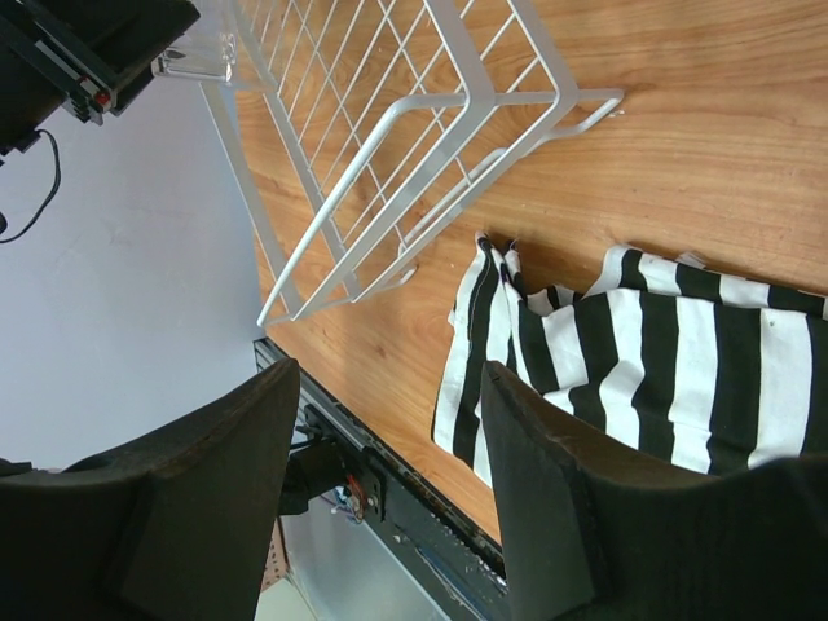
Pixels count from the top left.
fingertips—the black-and-white striped cloth at column 696, row 365 distance?

approximately 17.4cm

